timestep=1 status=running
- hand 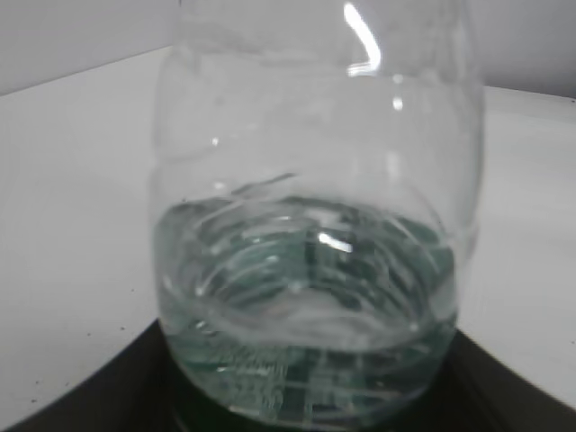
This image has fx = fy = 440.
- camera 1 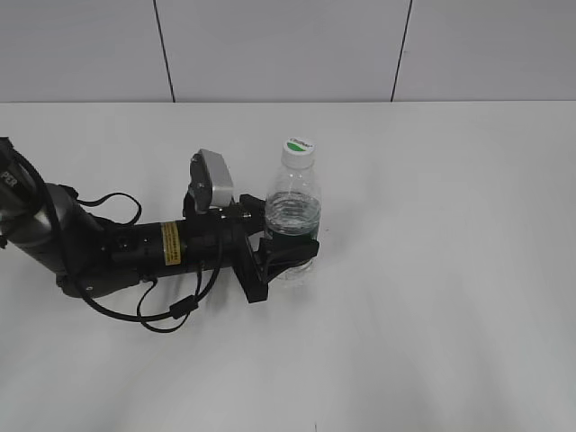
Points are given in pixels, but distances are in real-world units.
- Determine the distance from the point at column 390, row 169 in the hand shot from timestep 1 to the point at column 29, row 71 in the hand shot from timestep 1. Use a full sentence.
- The point at column 29, row 71 in the hand shot from timestep 1 lies at a distance from the point at column 390, row 169 in the hand shot from timestep 1 of about 358 mm.
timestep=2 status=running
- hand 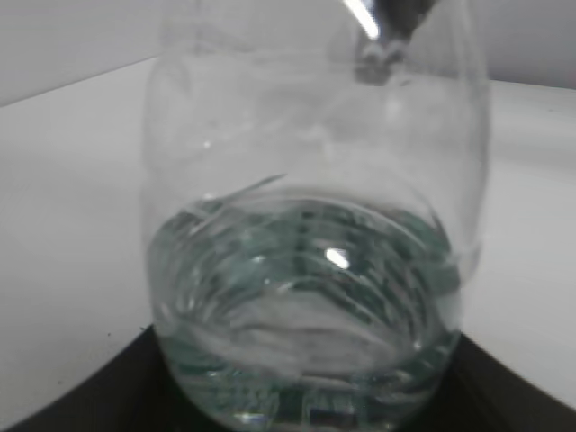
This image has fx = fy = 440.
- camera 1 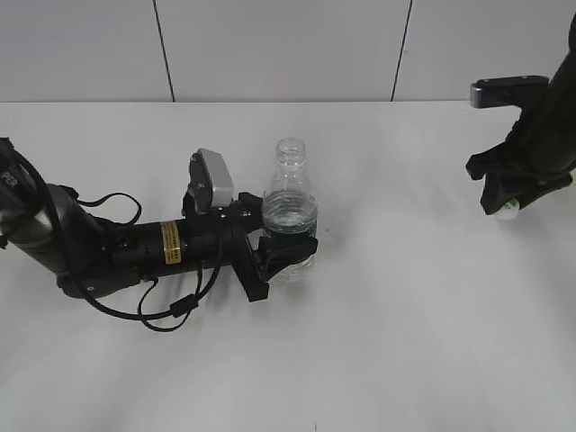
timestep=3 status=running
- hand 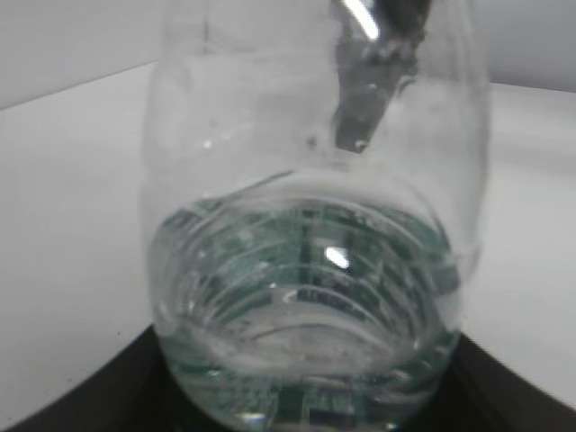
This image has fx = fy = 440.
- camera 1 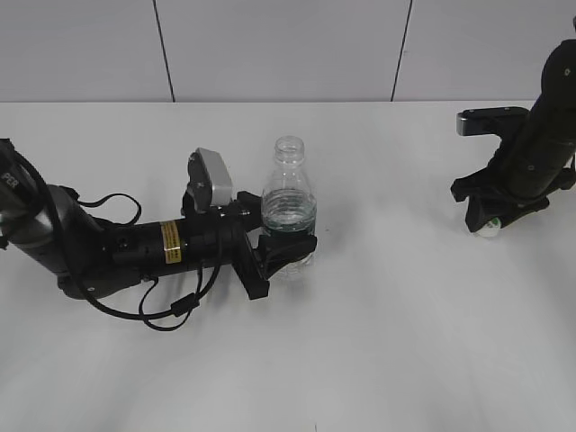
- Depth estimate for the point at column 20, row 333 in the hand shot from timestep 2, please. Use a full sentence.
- The estimated depth of the point at column 20, row 333 in the hand shot from timestep 2 from the camera is 184 mm.
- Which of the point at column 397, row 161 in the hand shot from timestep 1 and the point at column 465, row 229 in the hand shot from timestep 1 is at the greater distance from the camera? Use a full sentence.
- Of the point at column 397, row 161 in the hand shot from timestep 1 and the point at column 465, row 229 in the hand shot from timestep 1, the one with the larger depth is the point at column 397, row 161 in the hand shot from timestep 1.
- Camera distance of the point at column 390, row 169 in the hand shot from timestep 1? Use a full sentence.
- The photo places the point at column 390, row 169 in the hand shot from timestep 1 at a depth of 364 mm.
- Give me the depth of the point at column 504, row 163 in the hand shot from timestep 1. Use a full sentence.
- The camera is separated from the point at column 504, row 163 in the hand shot from timestep 1 by 372 mm.
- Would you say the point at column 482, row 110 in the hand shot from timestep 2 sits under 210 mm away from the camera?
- no
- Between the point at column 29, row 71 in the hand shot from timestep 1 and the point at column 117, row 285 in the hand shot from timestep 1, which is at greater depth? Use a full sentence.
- Of the two, the point at column 29, row 71 in the hand shot from timestep 1 and the point at column 117, row 285 in the hand shot from timestep 1, the farther is the point at column 29, row 71 in the hand shot from timestep 1.
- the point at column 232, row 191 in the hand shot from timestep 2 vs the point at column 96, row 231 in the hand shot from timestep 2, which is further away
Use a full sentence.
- Comparing how far the point at column 232, row 191 in the hand shot from timestep 2 and the point at column 96, row 231 in the hand shot from timestep 2 are from the camera, the farther is the point at column 232, row 191 in the hand shot from timestep 2.
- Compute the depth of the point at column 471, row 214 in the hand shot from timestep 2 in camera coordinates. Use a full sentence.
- The distance from the camera to the point at column 471, row 214 in the hand shot from timestep 2 is 292 mm.
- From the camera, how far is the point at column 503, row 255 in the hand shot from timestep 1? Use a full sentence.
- Measured from the camera, the point at column 503, row 255 in the hand shot from timestep 1 is 257 mm away.
